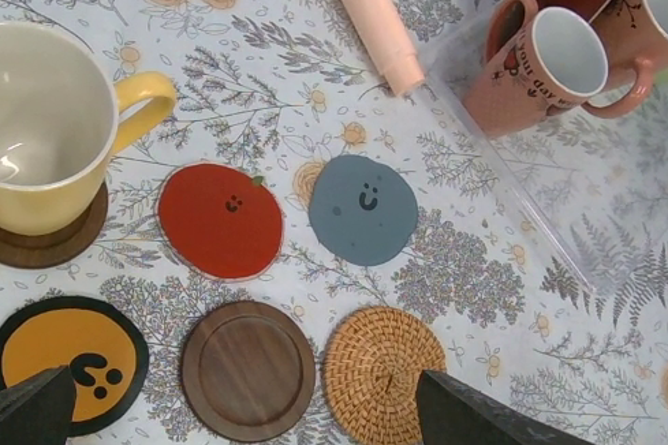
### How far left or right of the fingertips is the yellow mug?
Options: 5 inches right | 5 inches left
5 inches left

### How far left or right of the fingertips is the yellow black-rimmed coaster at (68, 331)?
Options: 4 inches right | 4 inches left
4 inches left

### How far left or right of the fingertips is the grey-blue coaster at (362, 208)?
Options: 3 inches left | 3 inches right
3 inches right

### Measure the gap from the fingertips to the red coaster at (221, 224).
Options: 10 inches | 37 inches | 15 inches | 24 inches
10 inches

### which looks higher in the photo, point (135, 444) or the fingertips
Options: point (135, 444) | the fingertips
the fingertips

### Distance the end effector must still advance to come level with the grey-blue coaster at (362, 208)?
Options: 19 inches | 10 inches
10 inches

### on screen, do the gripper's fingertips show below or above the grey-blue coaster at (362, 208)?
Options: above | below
below

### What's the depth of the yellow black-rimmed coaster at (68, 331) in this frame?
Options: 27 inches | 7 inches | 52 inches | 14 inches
14 inches

